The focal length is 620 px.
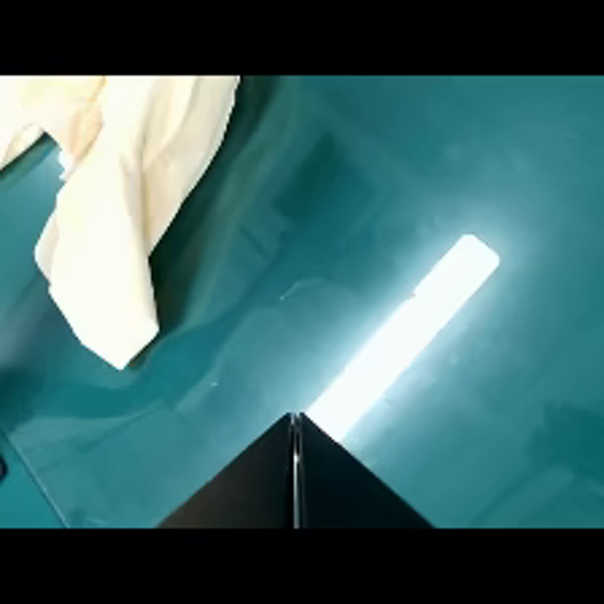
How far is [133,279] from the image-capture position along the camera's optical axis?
507 millimetres

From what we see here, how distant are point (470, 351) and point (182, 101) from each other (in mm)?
284

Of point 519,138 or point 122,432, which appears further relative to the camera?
point 122,432

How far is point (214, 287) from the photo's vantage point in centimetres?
51.8

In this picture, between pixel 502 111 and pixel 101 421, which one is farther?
pixel 101 421

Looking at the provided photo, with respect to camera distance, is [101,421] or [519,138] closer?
[519,138]

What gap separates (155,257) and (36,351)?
0.559 ft

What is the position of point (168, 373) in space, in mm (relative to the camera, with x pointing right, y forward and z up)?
(-82, 538, -33)

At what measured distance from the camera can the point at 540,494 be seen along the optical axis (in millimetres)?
391

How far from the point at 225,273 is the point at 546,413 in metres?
0.263

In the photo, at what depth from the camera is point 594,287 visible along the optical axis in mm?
381

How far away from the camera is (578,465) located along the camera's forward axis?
0.381m

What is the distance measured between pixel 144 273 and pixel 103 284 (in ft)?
0.120

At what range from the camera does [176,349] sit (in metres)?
0.535

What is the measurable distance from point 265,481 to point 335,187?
0.378m

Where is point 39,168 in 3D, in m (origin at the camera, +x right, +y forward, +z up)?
(-0.228, 0.632, 0.171)

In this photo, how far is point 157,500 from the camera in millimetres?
538

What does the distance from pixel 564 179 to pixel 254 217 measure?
226 millimetres

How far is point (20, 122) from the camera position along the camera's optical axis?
629mm

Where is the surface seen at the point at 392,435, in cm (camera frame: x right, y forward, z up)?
(9.2, 43.8, -7.1)

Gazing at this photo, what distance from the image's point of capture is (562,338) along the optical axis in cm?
38.9
